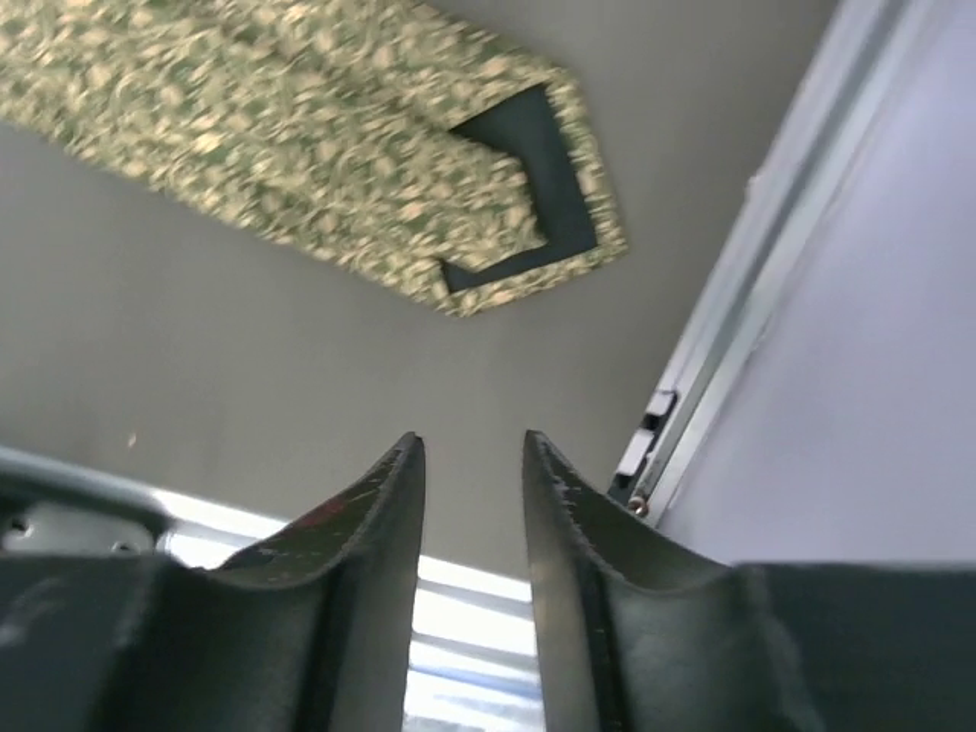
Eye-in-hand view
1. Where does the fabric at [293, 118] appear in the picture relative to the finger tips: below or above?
above
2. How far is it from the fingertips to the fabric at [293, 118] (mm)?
101 millimetres
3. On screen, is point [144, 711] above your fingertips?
no
